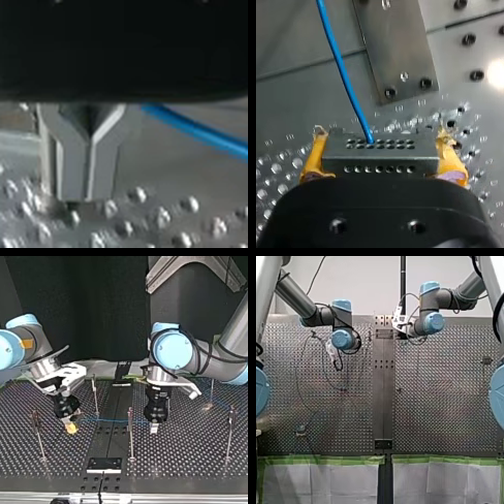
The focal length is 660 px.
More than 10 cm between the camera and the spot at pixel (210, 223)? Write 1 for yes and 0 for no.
1

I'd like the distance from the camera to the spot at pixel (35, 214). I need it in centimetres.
24.7 cm.

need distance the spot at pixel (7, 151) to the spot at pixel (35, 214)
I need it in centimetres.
4.1 cm.

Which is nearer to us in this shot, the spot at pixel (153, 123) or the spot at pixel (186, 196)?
The spot at pixel (186, 196).

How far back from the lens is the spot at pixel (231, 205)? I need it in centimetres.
25.5 cm.

